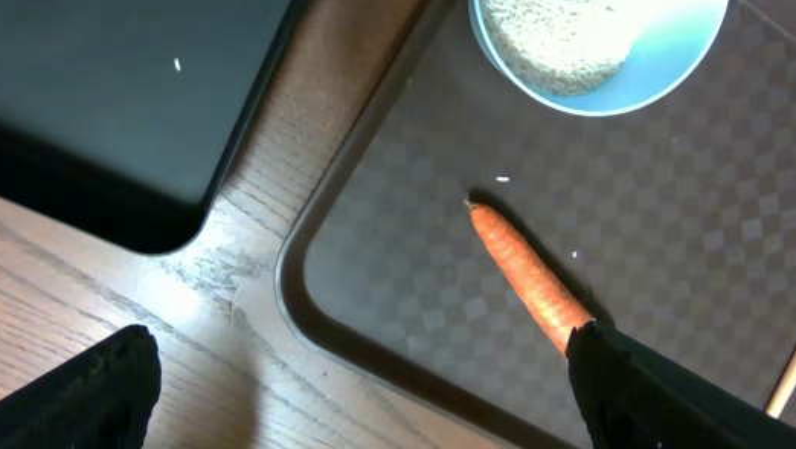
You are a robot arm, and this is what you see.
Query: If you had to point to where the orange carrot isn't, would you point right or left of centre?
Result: left
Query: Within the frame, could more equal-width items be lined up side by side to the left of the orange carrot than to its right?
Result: yes
